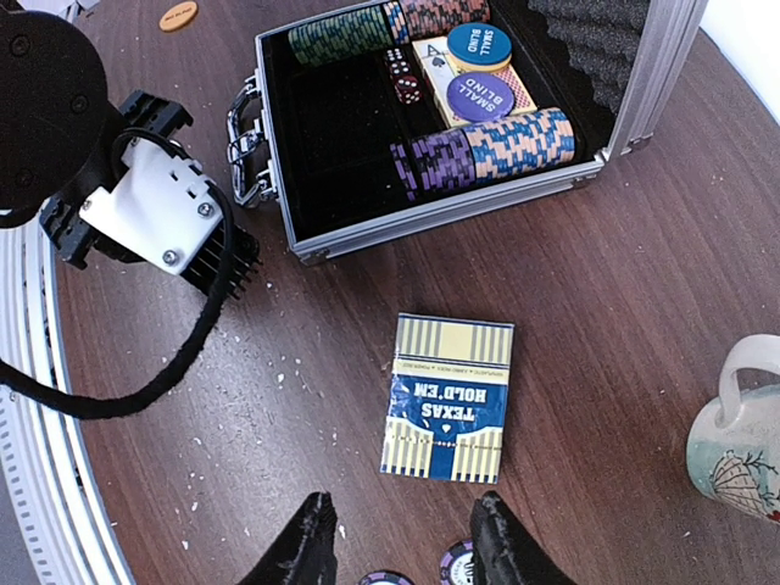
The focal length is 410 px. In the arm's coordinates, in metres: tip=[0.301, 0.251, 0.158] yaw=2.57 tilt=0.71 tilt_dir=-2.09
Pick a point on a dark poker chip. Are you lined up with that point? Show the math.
Dark poker chip: pixel (458, 560)
Where the gripper would land if it went straight down: (413, 457)
Gap right in the image ≈ 0.025 m
Gap up in the image ≈ -0.068 m
Image right, in the arm's axes = (cos(yaw), sin(yaw)) = (cos(2.57), sin(2.57)) = (-0.841, 0.541)
Image up, in the arm's axes = (-sin(yaw), cos(yaw)) = (-0.541, -0.841)
Move = gap right · image right + gap up · image up = 0.025 · (-0.841, 0.541) + (-0.068) · (-0.541, -0.841) = (0.016, 0.071) m
Target = tip + move = (0.301, 0.251) + (0.016, 0.071) = (0.317, 0.322) m
Length of the move = √(0.016² + 0.071²) = 0.073 m
Lined up (within 0.02 m)? 0.073 ≥ 0.02, so no
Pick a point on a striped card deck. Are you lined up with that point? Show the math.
Striped card deck: pixel (451, 366)
Where the gripper would land if it went straight down: (413, 457)
Gap right in the image ≈ 0.022 m
Gap up in the image ≈ 0.050 m
Image right, in the arm's axes = (cos(yaw), sin(yaw)) = (cos(2.57), sin(2.57)) = (-0.841, 0.541)
Image up, in the arm's axes = (-sin(yaw), cos(yaw)) = (-0.541, -0.841)
Move = gap right · image right + gap up · image up = 0.022 · (-0.841, 0.541) + 0.050 · (-0.541, -0.841) = (-0.046, -0.030) m
Target = tip + move = (0.301, 0.251) + (-0.046, -0.030) = (0.255, 0.221) m
Length of the move = √((-0.046)² + (-0.030)²) = 0.055 m
Lined up (within 0.02 m)? 0.055 ≥ 0.02, so no
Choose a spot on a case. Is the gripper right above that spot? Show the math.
Case: pixel (329, 121)
Where the gripper would land if it went straight down: (413, 457)
Gap right in the image ≈ -0.057 m
Gap up in the image ≈ 0.231 m
Image right, in the arm's axes = (cos(yaw), sin(yaw)) = (cos(2.57), sin(2.57)) = (-0.841, 0.541)
Image up, in the arm's axes = (-sin(yaw), cos(yaw)) = (-0.541, -0.841)
Move = gap right · image right + gap up · image up = -0.057 · (-0.841, 0.541) + 0.231 · (-0.541, -0.841) = (-0.077, -0.225) m
Target = tip + move = (0.301, 0.251) + (-0.077, -0.225) = (0.224, 0.026) m
Length of the move = √((-0.077)² + (-0.225)²) = 0.238 m
Lined up (within 0.02 m)? 0.238 ≥ 0.02, so no
